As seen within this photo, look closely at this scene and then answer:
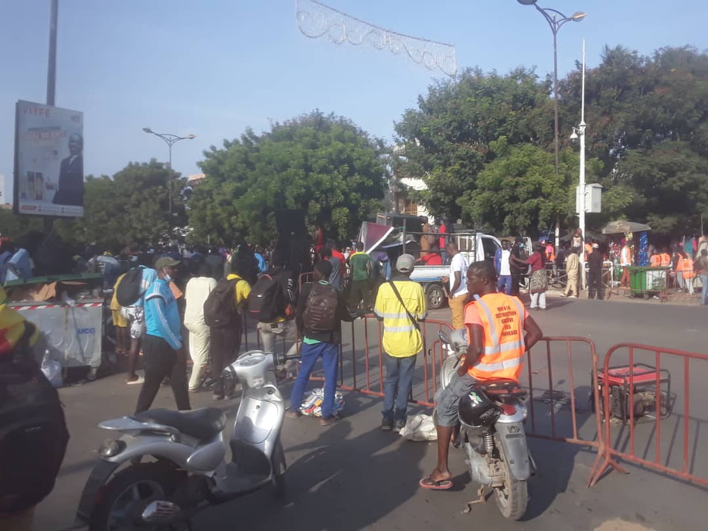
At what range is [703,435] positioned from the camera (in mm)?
5766

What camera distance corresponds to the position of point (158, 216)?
33.5 metres

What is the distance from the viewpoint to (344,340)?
38.3 feet

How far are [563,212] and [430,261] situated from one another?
34.3 ft

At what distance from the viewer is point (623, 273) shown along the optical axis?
2003cm

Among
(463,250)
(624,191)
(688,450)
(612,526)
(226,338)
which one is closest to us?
(612,526)

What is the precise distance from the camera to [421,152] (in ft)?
96.7

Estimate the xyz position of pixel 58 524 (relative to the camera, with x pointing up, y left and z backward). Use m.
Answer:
(-1.80, 2.06, -4.11)

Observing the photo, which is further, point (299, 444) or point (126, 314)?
point (126, 314)

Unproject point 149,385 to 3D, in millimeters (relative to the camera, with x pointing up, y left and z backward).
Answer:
(-1143, 1951, -5652)

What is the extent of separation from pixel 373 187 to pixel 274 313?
63.4ft

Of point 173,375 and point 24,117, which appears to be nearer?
point 173,375

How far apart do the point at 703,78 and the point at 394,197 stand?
17.5 metres

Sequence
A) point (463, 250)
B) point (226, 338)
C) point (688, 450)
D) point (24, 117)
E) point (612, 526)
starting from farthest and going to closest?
point (463, 250) > point (24, 117) > point (226, 338) > point (688, 450) > point (612, 526)

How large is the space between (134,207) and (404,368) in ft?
102

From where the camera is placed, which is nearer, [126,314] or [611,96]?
[126,314]

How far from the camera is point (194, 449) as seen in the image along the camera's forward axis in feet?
12.1

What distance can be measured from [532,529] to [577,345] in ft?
23.3

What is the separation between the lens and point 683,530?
3953 millimetres

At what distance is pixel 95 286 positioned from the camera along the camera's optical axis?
9.02m

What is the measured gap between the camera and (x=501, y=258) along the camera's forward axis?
47.0 feet

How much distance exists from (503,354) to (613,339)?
791cm

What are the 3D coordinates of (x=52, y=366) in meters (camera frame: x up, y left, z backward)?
(-1.09, 3.26, -6.38)
